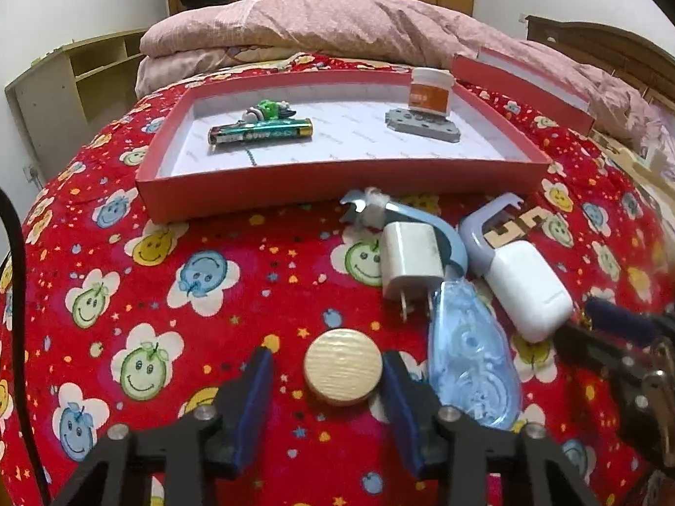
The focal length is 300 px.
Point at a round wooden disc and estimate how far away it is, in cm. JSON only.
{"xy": [342, 373], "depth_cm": 10.9}
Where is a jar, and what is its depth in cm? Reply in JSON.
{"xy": [429, 97], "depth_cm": 21.8}
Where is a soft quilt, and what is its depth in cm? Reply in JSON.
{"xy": [219, 316], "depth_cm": 13.4}
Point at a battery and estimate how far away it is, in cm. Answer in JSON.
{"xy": [260, 133], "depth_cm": 20.0}
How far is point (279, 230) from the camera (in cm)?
16.2
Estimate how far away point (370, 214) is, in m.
0.152
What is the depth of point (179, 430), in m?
0.066
